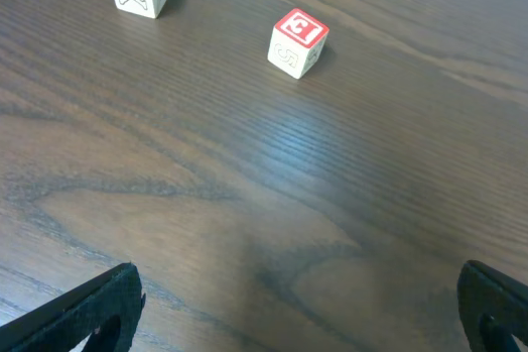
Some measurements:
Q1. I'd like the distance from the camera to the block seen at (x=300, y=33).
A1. Roughly 22.1 cm from the viewpoint.

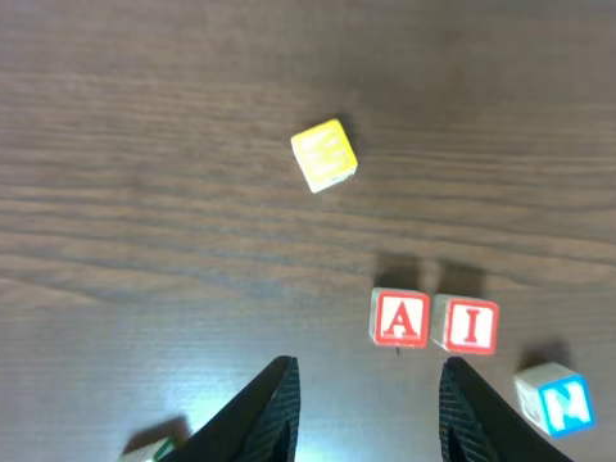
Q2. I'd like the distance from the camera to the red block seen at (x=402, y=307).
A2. Roughly 23.7 cm from the viewpoint.

